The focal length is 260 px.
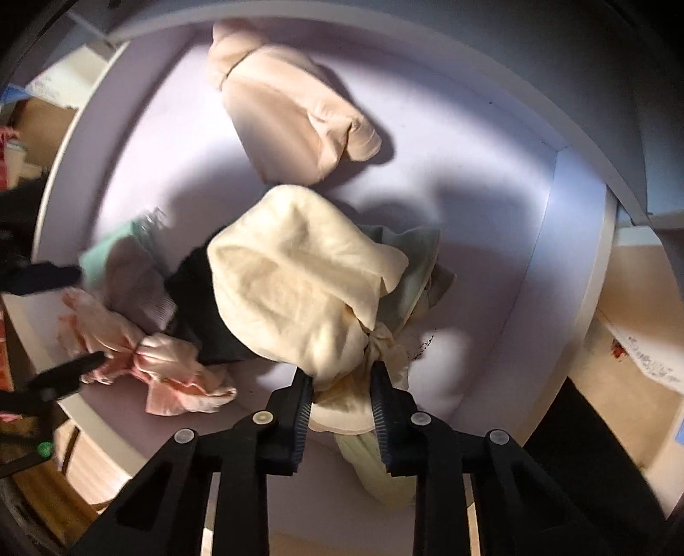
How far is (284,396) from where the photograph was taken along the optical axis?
0.09 meters

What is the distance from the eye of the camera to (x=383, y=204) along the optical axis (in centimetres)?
16.1

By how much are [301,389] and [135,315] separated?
0.15 metres

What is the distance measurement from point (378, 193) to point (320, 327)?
0.345 ft

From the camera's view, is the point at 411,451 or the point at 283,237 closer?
the point at 411,451

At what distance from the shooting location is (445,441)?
60 millimetres

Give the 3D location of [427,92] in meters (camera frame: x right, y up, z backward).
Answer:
(0.063, 0.146, -0.140)

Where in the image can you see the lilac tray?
[569, 239]

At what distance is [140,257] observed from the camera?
0.16m

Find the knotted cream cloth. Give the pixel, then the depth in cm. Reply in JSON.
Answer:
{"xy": [294, 282], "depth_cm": 9.5}

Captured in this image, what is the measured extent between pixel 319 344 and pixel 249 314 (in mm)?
27

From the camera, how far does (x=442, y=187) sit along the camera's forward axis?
0.513 ft

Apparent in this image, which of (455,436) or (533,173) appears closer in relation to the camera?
(455,436)

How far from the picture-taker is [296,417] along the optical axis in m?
0.07

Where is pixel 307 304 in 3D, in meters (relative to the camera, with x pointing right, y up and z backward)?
(-0.012, -0.003, -0.095)

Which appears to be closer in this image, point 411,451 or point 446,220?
point 411,451

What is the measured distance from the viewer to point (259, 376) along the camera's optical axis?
0.643ft

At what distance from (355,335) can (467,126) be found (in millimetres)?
165

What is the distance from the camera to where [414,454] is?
0.06 m
